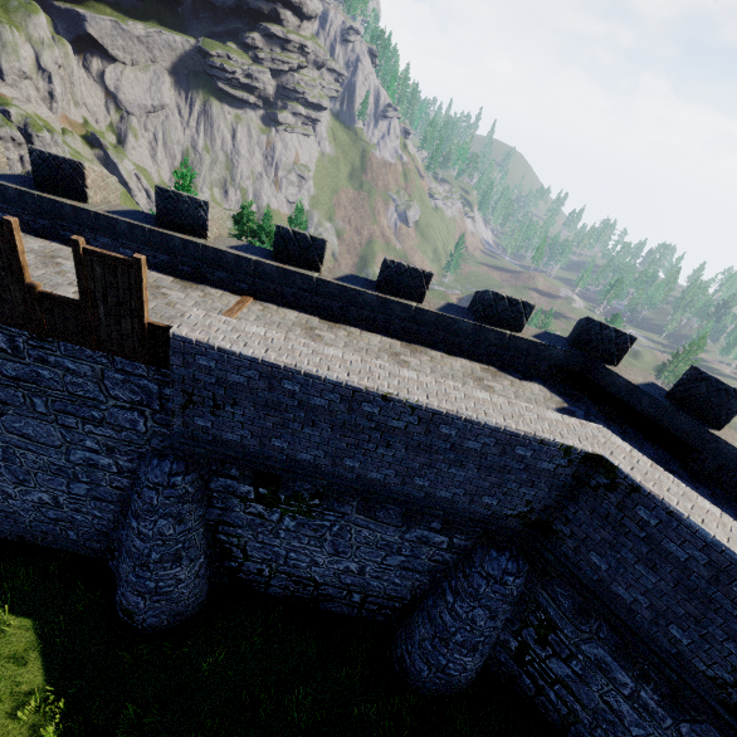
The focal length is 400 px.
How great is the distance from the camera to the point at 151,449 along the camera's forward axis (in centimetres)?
942

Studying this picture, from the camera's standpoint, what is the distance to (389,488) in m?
8.53

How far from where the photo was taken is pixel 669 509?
670 centimetres

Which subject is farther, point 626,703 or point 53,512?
point 53,512

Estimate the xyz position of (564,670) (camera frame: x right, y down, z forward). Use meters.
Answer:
(4.71, 7.29, 9.42)

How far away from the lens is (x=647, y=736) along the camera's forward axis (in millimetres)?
8174

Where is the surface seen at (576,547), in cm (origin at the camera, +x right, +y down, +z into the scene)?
(429, 370, 810)

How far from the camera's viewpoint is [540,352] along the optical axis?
11074mm

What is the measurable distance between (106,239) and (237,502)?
24.5 feet

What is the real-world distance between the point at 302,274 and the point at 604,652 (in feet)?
36.7

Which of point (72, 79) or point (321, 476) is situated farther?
point (72, 79)

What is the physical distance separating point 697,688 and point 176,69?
9654 centimetres

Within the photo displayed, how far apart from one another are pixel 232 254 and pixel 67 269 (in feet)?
12.1

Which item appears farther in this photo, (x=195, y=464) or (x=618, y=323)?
(x=618, y=323)

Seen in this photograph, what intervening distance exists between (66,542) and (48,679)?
3584 millimetres

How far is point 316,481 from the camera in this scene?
346 inches

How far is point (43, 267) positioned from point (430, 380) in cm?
919

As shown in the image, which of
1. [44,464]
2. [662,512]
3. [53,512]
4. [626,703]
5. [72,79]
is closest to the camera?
[662,512]

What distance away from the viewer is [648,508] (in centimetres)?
695

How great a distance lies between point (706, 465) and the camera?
9.44 metres

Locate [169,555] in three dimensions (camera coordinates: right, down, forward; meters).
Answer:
(-4.82, 4.55, 9.82)

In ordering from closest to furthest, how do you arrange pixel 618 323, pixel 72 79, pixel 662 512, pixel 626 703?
pixel 662 512 < pixel 626 703 < pixel 72 79 < pixel 618 323

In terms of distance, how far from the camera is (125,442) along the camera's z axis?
30.7ft
